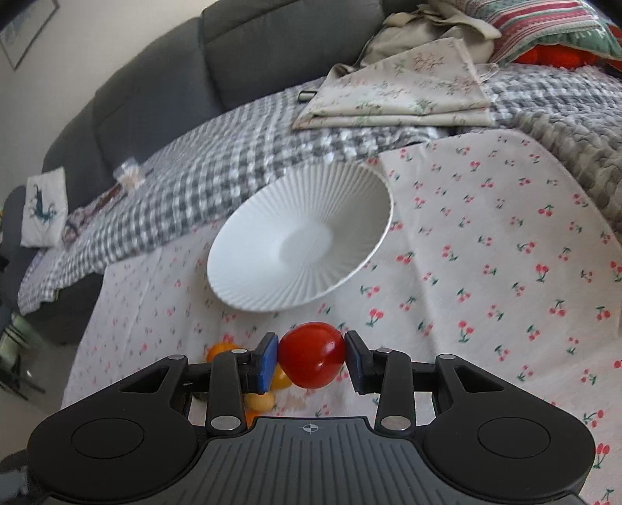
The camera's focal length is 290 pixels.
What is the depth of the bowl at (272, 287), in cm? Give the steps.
Real size: about 21.0 cm
Edges: (216, 296), (385, 177)
Size in the image = sqrt((385 - 216)^2 + (296 - 177)^2) = 207 px
Depth = focal length * real size / size in the image = 290 * 21.0 / 207 = 29.4 cm
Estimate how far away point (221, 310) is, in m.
0.319
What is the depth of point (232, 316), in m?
0.306
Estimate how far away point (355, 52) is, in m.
0.623
